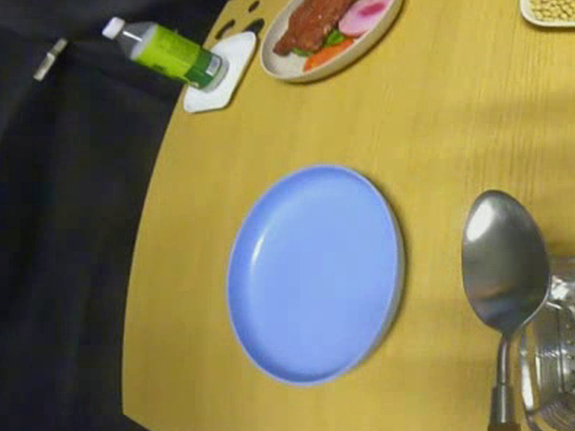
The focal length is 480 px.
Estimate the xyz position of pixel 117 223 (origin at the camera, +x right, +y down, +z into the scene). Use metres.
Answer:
(-0.426, 0.005, 1.117)

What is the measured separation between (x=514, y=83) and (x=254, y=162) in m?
0.309

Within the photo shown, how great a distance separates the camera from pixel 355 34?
0.504 metres

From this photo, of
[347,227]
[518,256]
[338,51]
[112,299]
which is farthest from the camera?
[112,299]

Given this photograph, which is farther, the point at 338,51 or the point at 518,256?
the point at 338,51

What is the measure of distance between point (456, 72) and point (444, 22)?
0.085 metres

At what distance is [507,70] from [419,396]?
0.318m

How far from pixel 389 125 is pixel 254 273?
206mm

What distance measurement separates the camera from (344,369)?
13.73 inches

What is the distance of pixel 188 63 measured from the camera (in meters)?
0.661

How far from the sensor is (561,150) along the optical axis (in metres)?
0.305

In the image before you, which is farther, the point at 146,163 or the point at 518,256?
the point at 146,163

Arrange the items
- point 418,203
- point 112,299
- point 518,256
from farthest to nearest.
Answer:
1. point 112,299
2. point 418,203
3. point 518,256

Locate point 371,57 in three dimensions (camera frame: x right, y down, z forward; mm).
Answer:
(75, -195, 491)

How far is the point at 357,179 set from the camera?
411 mm

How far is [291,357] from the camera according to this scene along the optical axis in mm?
411

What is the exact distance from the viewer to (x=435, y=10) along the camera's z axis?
0.456 meters

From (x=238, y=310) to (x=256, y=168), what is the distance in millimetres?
189

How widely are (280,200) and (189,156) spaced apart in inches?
10.53

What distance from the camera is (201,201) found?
0.620 meters

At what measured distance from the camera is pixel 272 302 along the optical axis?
0.452m

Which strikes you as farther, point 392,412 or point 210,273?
point 210,273

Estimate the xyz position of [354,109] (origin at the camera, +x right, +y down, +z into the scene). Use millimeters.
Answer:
(61, -122, 476)
